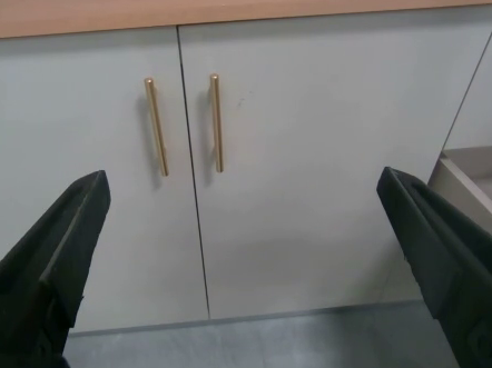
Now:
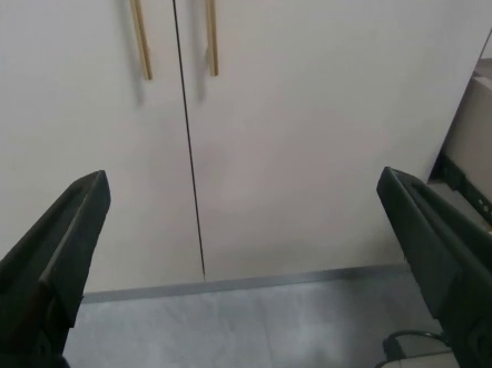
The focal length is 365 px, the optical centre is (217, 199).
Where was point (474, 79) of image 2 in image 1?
[440, 160]
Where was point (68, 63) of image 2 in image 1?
[98, 160]
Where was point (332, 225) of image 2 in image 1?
[321, 272]
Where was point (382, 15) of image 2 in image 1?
[360, 119]
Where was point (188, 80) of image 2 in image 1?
[197, 169]
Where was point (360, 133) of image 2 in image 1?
[344, 204]
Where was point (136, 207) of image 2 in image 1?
[150, 262]
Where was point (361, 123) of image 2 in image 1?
[344, 197]
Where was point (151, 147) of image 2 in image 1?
[165, 218]
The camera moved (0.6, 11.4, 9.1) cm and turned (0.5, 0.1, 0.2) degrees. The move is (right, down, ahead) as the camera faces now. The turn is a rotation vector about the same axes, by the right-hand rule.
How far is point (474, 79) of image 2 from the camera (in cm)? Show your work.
Same point in image 1: (440, 160)
Lens distortion: too large to triangulate
Depth by eye ≈ 52.3 cm
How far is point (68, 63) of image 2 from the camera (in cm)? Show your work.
Same point in image 1: (98, 160)
Lens distortion: small
Corrected for the turn = (98, 160) rotated by (-0.5, -0.1, -0.2) degrees = (97, 164)
Parallax in y = 164 − 63 = 101 px
Pixels from centre = 164 − 199 = -35 px
Depth = (focal length × move down − pixels from centre × move ahead) / parallax = (365 × 11.4 − (-35) × 9.1) / 101 = (4161 − (-318.5)) / 101 = 4479.5 / 101 = 44.4 cm
